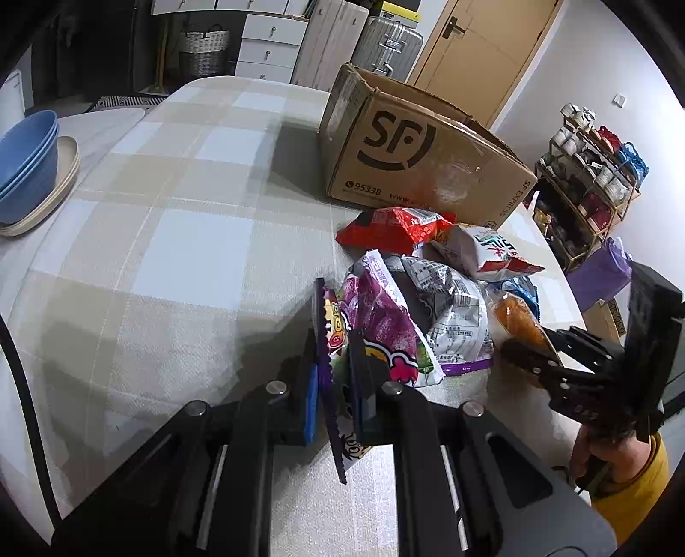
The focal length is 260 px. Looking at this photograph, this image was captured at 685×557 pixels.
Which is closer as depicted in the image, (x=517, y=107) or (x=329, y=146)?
(x=329, y=146)

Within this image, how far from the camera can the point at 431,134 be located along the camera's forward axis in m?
0.173

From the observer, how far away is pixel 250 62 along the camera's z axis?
1.132m

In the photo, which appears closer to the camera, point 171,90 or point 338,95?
point 338,95

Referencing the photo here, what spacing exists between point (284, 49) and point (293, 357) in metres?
1.632

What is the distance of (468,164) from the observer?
19.3cm

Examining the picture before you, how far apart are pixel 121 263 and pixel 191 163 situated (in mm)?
120

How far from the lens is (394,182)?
0.210m

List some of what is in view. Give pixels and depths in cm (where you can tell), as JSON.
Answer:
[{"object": "purple candy bag", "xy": [380, 325], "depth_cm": 12.5}, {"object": "suitcase", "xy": [387, 38]}, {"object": "open SF cardboard box", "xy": [423, 154], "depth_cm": 18.8}]

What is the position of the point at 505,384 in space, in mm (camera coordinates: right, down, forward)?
(142, 98, 173)

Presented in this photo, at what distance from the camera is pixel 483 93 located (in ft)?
5.596

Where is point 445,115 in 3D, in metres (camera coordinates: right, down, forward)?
(0.149, -0.209, 0.294)

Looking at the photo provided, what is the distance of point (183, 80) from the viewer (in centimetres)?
113.1

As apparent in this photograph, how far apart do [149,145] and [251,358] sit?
0.246m

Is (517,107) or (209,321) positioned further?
(517,107)

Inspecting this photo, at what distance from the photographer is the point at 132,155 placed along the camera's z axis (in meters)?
0.188

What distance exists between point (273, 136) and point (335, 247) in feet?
0.562

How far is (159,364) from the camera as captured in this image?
109mm
